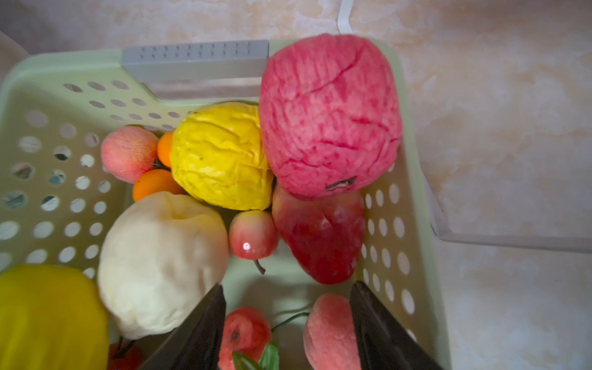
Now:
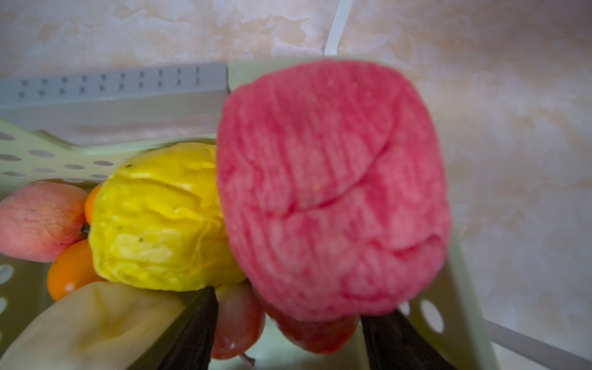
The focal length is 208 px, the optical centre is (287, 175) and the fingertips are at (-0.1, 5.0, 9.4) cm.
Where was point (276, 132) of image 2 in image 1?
[292, 61]
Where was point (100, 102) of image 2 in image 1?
[187, 63]
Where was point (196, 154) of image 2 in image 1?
[239, 108]
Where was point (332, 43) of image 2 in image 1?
[344, 14]
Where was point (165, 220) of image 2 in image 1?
[216, 148]
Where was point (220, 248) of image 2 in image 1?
[249, 173]
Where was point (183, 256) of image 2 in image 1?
[226, 174]
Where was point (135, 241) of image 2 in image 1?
[197, 159]
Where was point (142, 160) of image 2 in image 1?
[204, 109]
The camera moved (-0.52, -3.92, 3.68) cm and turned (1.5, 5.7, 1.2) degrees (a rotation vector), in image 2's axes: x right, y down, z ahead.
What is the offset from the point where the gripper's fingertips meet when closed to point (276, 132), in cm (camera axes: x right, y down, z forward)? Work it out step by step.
Match in image 1: (292, 61)
Lens distortion: small, but non-square pixels can throw off triangulation
Depth ~ 5.2 cm
Right of the camera = (x - centre x) * depth / focal length = (276 - 287) * 5.2 / 208 = -0.3 cm
Down from the camera = (y - centre y) * depth / focal length = (132 - 175) * 5.2 / 208 = -1.1 cm
Offset = (right, down, depth) - fingertips = (-0.3, -1.1, 5.2) - (-0.1, 5.0, 9.4) = (-0.2, -6.1, -4.2) cm
Between the fingers? no
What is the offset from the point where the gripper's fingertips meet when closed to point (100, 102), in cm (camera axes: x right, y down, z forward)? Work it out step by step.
Match in image 1: (187, 63)
Lens distortion: small, but non-square pixels can throw off triangulation
Depth ~ 7.6 cm
Right of the camera ~ -6.9 cm
Down from the camera ~ -2.5 cm
Offset = (right, down, depth) - fingertips = (-6.9, -2.5, 7.6) - (-0.1, 5.0, 9.4) = (-6.8, -7.5, -1.8) cm
Between the fingers? no
